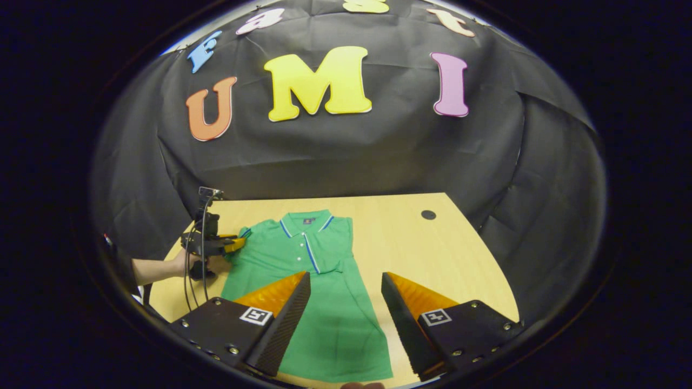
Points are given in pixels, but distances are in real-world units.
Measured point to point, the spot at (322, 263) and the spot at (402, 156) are 18.5 in apart.
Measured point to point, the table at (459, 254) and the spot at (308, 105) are 27.1 in apart.
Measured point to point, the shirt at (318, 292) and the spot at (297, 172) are 18.5 in apart.
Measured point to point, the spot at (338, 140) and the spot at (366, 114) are 5.5 in apart.
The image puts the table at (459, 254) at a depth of 15.0 in.
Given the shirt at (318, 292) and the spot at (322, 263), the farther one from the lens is the spot at (322, 263).
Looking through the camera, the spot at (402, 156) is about 22.6 in away.
